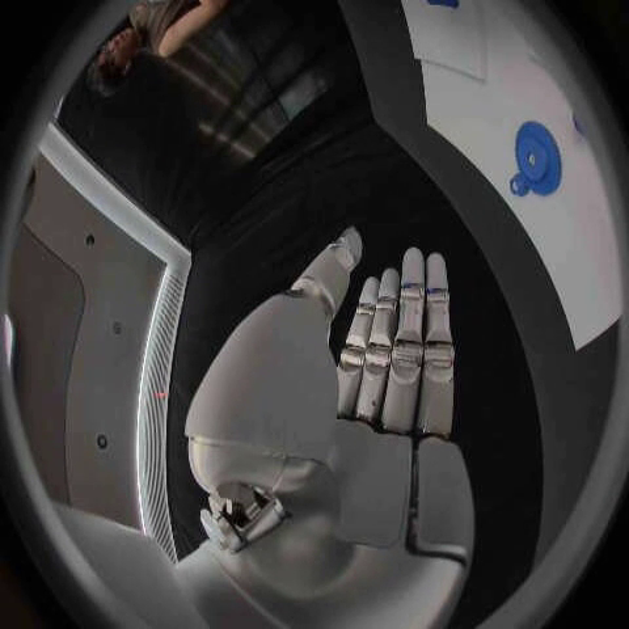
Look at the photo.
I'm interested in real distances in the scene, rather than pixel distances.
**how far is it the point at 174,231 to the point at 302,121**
1425 mm.

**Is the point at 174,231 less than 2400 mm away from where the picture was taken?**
Yes.

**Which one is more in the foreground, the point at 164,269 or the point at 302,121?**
The point at 302,121.

